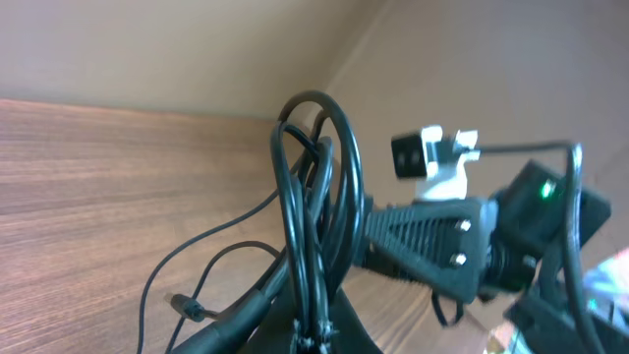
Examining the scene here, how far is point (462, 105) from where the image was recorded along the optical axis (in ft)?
2.54

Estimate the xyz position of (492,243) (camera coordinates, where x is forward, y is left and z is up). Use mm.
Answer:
(267, -150, -55)

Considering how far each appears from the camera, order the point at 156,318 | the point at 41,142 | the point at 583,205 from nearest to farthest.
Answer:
the point at 583,205
the point at 156,318
the point at 41,142

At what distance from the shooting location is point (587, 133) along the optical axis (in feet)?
2.07

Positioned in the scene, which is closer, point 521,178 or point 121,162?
point 521,178

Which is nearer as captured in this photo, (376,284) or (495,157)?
(376,284)

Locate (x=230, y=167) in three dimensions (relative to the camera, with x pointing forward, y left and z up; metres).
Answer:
(0.684, 0.182, 0.022)

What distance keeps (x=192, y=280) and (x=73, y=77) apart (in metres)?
0.41

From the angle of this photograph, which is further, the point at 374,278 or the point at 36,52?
the point at 374,278

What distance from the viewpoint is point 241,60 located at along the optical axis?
73.0cm

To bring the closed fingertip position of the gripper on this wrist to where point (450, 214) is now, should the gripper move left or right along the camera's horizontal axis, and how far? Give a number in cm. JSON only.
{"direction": "right", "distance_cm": 8.9}

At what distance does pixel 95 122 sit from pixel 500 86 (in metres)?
0.84

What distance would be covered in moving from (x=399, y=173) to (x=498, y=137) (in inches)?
22.33

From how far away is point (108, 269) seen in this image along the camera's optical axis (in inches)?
15.68

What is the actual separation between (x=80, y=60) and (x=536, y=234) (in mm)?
681

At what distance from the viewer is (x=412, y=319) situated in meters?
0.66

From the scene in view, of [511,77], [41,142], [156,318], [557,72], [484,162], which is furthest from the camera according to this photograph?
[484,162]

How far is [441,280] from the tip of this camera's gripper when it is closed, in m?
0.14

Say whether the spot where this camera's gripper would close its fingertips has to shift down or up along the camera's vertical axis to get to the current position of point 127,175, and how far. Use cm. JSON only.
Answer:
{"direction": "up", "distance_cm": 3.7}

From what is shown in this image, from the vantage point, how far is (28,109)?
50.3cm

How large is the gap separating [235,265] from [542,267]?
0.41 meters

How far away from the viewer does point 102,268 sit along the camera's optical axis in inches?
15.53

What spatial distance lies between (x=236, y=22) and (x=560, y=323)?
69.1 centimetres

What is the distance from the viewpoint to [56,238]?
390mm

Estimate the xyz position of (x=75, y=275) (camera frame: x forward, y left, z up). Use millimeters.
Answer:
(372, 284, -116)

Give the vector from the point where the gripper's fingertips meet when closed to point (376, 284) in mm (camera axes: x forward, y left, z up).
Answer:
(577, -131, -192)

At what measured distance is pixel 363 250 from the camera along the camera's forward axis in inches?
11.51
